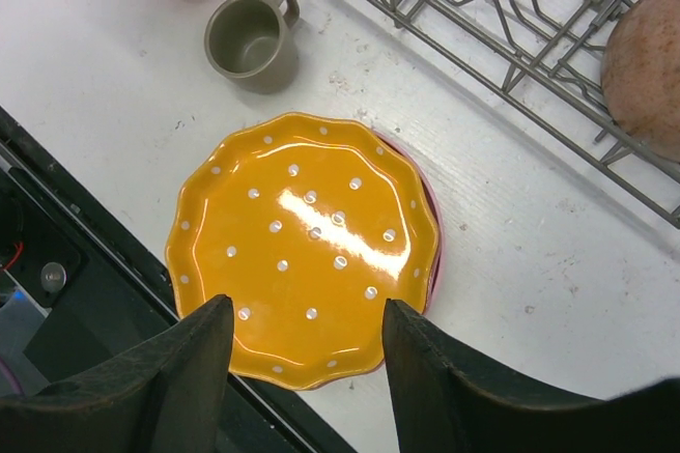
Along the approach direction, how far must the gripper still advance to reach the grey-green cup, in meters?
0.303 m.
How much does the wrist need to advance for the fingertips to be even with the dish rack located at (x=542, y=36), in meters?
0.256 m.
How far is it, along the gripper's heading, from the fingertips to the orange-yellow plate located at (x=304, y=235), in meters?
0.139 m.
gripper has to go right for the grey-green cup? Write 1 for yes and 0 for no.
0
